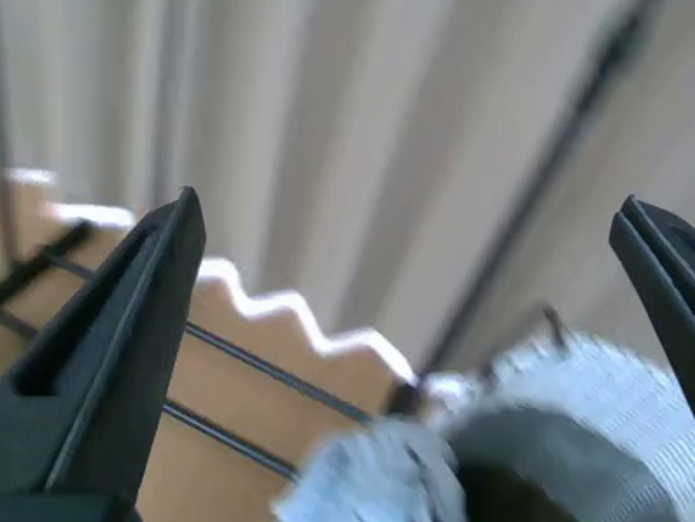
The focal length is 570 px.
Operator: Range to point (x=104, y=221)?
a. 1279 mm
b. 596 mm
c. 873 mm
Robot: a.
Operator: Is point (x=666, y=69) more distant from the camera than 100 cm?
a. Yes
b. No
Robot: b.
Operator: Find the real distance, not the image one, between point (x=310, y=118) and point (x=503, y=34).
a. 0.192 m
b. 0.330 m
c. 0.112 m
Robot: b.
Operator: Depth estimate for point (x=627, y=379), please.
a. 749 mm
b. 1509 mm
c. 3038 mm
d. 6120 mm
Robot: a.
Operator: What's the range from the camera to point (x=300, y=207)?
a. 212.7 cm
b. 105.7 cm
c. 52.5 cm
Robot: b.
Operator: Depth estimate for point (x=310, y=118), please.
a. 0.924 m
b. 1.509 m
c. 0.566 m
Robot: a.
